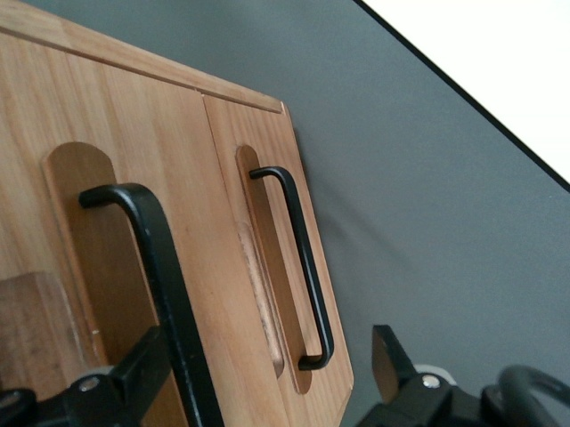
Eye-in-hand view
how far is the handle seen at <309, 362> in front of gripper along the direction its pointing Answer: 0.115 metres.
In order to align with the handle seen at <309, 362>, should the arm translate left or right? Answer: Right.
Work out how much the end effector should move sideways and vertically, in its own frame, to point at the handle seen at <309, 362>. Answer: 0.026 metres right, 0.084 metres down.
